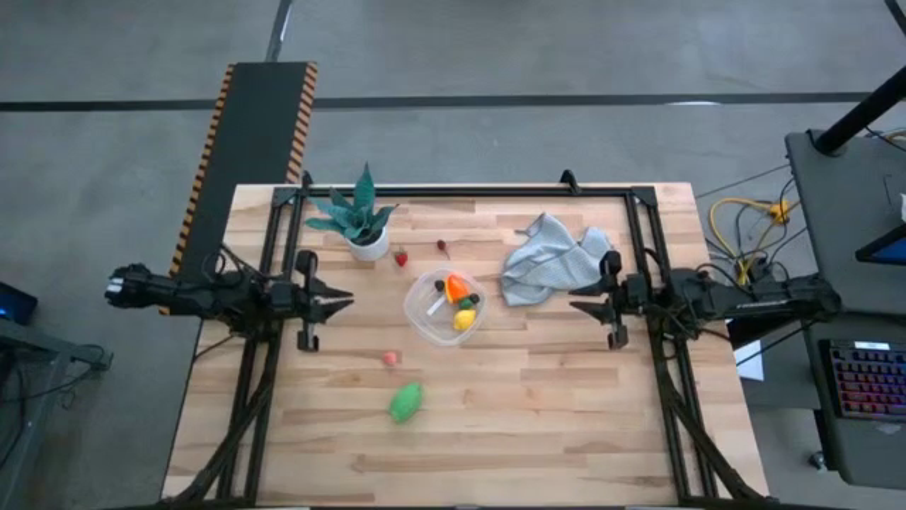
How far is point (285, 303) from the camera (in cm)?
76.7
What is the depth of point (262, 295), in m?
0.83
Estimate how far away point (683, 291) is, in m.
0.77
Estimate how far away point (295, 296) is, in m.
0.82
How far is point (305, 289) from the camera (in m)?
0.83
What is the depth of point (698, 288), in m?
0.77
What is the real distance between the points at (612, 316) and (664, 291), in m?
0.10
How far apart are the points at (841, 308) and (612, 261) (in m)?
0.44
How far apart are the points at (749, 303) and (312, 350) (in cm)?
80.8
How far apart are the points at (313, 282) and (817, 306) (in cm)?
93.7
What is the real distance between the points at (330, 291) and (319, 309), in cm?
3.9
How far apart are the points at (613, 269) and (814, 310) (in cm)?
37.7
